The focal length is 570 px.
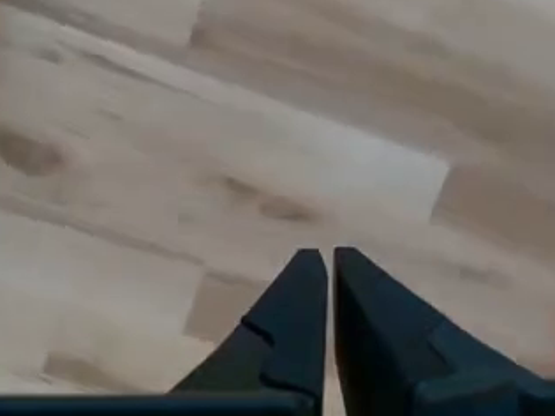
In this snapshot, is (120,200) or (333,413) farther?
(333,413)

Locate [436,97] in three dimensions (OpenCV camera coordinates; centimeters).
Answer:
(7.9, -5.5, 28.4)

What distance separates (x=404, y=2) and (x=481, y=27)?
41mm

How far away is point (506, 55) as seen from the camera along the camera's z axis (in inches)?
11.07

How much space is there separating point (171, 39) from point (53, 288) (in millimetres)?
139

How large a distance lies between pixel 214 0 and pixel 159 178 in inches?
3.54

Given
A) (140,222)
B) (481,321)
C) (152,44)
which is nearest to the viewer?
(152,44)

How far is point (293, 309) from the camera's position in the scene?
79mm

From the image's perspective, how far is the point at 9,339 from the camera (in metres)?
0.300

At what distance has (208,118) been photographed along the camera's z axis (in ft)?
0.913

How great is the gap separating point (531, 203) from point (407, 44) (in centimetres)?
10.8

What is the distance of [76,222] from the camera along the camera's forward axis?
0.940 ft

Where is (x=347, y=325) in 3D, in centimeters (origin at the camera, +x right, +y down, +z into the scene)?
(1.1, 1.8, 8.8)

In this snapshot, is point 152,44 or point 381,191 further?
point 381,191

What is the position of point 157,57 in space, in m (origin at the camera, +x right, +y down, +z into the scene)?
(-0.057, -0.072, 0.269)

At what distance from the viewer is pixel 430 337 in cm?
7.1

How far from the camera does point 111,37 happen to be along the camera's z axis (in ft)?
0.869

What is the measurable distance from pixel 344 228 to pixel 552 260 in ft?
0.382

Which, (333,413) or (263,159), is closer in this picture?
(263,159)

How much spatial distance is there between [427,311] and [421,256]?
0.235 meters

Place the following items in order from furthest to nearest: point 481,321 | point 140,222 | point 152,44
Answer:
point 481,321 → point 140,222 → point 152,44

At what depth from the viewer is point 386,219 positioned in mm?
298

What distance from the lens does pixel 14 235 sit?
0.286 metres
